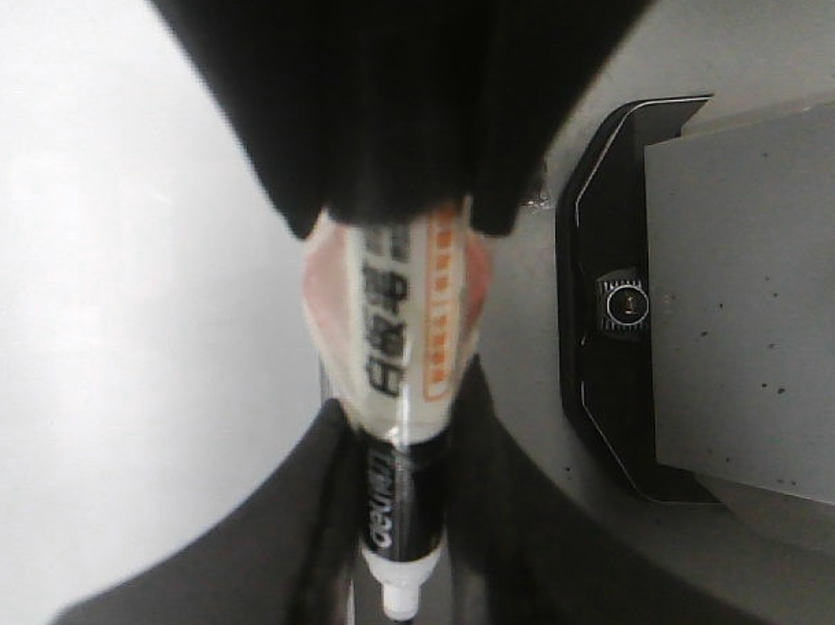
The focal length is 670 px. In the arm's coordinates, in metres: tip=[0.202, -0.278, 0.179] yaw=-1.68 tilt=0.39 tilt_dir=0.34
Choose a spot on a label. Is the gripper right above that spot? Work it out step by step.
Label: at (401, 328)
Where the gripper would land: (405, 490)
Gap right in the image ≈ 0.002 m
Gap up in the image ≈ 0.028 m
Image right, in the arm's axes = (cos(yaw), sin(yaw)) = (cos(-1.68), sin(-1.68)) = (-0.109, -0.994)
Image up, in the arm's axes = (-sin(yaw), cos(yaw)) = (0.994, -0.109)
Move = gap right × image right + gap up × image up = 0.002 × (-0.109, -0.994) + 0.028 × (0.994, -0.109) = (0.028, -0.005) m
New position = tip + move = (0.202, -0.278) + (0.028, -0.005) = (0.230, -0.283) m
Distance to move = √(0.028² + (-0.005)²) = 0.028 m
Lined up (within 0.02 m)? 0.028 ≥ 0.02, so no
